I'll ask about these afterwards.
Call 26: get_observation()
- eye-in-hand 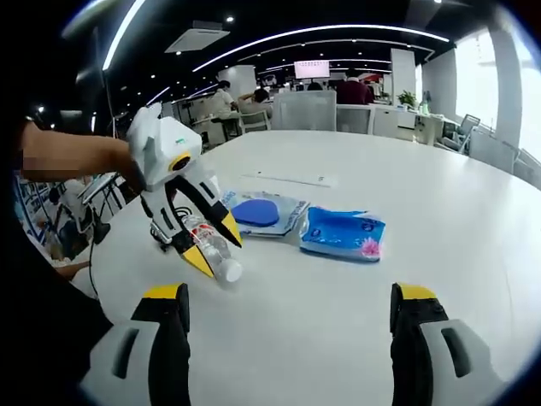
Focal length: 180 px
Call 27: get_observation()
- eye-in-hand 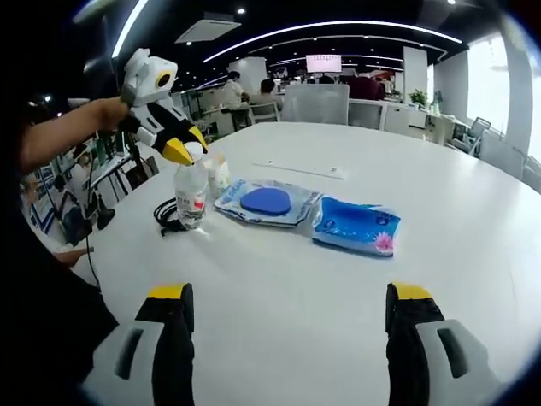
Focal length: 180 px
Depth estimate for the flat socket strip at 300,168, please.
~0.511 m
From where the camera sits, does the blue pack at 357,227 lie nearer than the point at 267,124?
Yes
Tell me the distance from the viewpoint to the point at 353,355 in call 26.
~0.147 m
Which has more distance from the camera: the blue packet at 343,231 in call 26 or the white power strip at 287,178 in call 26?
The white power strip
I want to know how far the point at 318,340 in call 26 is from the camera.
~0.177 m
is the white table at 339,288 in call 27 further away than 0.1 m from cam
Yes
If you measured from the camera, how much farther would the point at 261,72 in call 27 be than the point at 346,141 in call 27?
~3.951 m
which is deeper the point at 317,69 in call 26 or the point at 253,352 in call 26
The point at 317,69 in call 26
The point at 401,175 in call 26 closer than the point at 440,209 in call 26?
No
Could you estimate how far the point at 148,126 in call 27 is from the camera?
~0.192 m
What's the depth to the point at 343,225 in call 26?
~0.287 m
